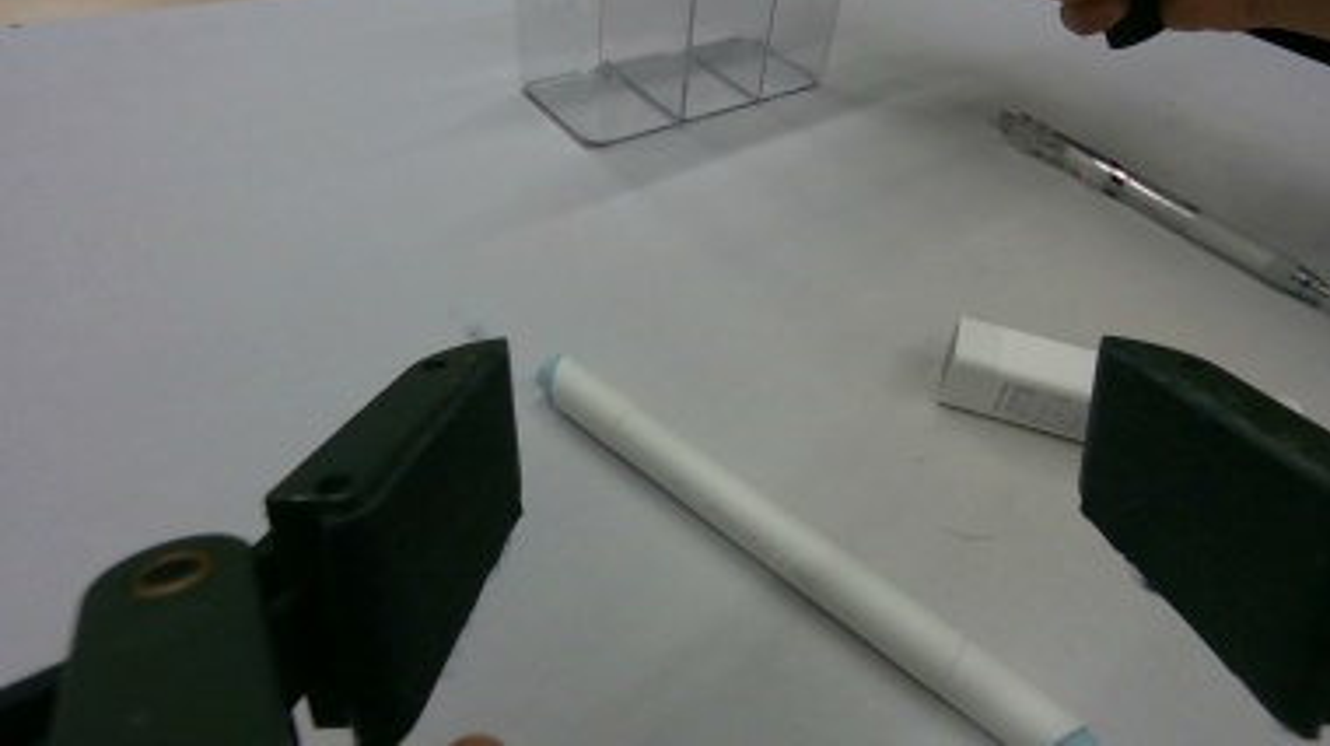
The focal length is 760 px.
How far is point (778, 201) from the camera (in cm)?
28.0
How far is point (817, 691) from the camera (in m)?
0.153
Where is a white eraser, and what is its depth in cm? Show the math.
Position in the image: (1016, 376)
Endpoints: (1008, 418), (1030, 337)
Size in pixels = √((1030 − 1008)² + (418 − 337)²) = 84 px
Actual size ≈ 2.3 cm
Depth = focal length × actual size / size in pixels = 760 × 2.3 / 84 = 20.8 cm
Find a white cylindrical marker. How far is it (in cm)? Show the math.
Position in the image: (869, 604)
Endpoints: (796, 586), (829, 540)
Size in pixels = √((829 − 796)² + (586 − 540)²) = 57 px
Actual size ≈ 1.2 cm
Depth = focal length × actual size / size in pixels = 760 × 1.2 / 57 = 16.0 cm
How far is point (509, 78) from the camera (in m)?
0.324
